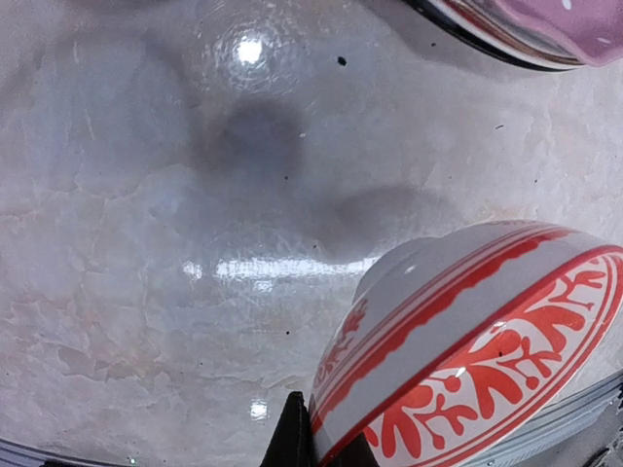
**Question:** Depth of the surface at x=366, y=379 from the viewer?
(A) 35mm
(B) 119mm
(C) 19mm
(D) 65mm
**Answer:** (D) 65mm

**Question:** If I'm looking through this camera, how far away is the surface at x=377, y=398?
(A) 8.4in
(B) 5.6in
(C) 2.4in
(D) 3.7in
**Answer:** (C) 2.4in

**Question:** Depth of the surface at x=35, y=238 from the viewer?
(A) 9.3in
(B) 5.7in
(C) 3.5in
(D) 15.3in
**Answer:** (B) 5.7in

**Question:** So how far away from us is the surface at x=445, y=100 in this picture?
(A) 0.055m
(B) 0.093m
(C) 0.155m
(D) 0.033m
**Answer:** (C) 0.155m

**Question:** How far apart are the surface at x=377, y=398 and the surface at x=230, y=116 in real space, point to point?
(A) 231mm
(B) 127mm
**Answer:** (B) 127mm

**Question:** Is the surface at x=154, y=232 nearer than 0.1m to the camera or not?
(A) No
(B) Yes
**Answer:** (A) No

